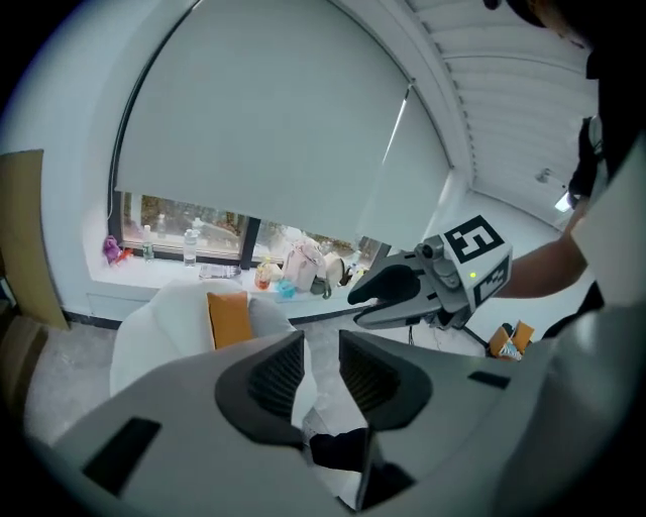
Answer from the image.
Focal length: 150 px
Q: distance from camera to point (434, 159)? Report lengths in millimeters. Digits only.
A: 1567
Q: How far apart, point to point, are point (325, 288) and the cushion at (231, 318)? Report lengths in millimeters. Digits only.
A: 683
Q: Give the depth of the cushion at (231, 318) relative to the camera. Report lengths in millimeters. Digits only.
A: 570
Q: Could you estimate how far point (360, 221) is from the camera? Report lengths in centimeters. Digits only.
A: 134.7
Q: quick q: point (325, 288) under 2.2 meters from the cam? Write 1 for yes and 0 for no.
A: 1
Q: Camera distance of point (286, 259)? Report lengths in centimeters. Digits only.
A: 113.7
